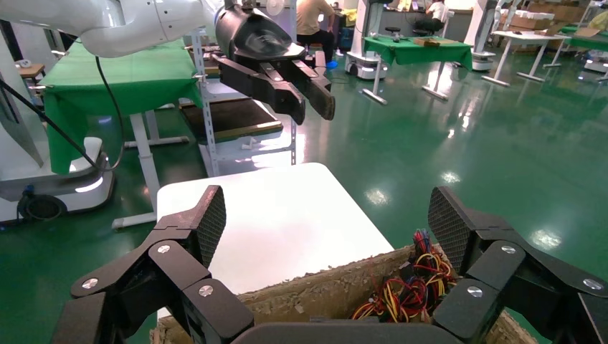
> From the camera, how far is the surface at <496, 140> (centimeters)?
279.8cm
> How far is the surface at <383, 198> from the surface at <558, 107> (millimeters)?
3020mm
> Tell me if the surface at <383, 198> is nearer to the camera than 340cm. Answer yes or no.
yes
